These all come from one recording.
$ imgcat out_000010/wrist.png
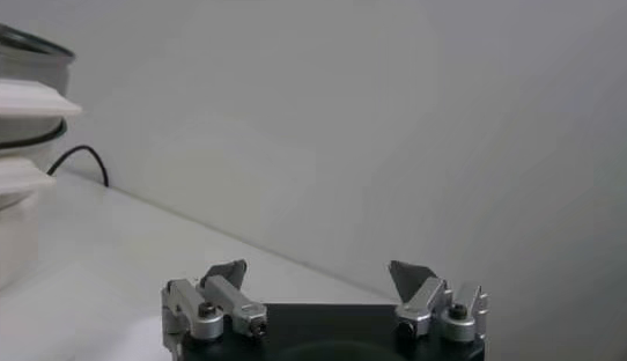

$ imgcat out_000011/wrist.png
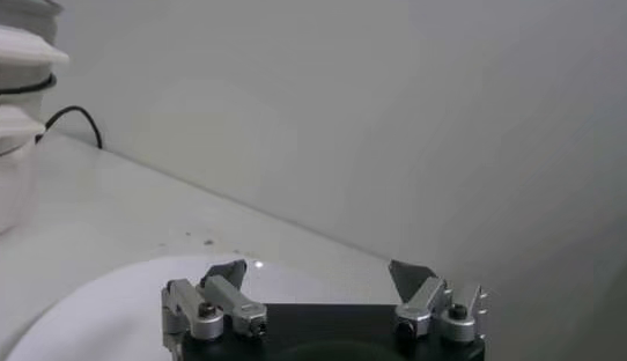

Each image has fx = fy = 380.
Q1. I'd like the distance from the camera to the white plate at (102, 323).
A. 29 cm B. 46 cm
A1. A. 29 cm

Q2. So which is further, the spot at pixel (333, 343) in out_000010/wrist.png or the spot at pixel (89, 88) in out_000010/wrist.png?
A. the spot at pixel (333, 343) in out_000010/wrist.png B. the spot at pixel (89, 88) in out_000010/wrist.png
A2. B. the spot at pixel (89, 88) in out_000010/wrist.png

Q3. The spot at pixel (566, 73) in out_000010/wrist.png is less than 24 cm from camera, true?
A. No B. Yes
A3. A. No

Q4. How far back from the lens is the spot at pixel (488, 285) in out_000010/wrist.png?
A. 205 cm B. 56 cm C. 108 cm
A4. B. 56 cm

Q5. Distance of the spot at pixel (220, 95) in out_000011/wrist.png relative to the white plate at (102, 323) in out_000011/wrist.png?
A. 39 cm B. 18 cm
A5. A. 39 cm

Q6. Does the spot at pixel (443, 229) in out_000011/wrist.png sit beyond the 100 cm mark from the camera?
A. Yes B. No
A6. B. No

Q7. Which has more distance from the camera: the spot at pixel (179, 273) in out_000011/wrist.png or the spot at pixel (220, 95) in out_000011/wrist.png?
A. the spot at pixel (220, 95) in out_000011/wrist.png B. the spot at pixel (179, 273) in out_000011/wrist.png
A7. A. the spot at pixel (220, 95) in out_000011/wrist.png

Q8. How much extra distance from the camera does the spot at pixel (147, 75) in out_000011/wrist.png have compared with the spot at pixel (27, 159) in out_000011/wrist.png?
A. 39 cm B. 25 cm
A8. B. 25 cm

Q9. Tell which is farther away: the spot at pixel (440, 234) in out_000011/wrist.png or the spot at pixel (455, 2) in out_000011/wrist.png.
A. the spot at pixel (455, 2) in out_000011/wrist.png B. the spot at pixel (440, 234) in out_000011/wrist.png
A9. B. the spot at pixel (440, 234) in out_000011/wrist.png

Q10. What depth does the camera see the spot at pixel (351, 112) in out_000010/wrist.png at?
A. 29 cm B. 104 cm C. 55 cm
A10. C. 55 cm

